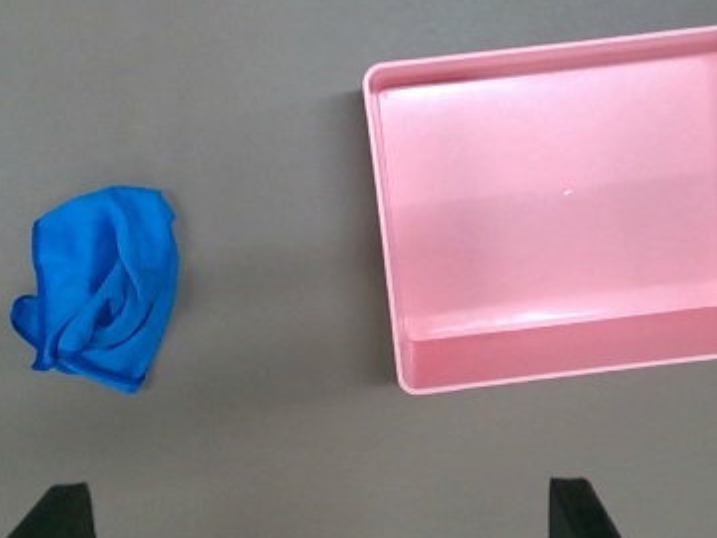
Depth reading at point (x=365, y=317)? 66.0 centimeters.
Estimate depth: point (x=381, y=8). 61.0 centimeters.
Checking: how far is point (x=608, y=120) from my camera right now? 62.1 centimeters.
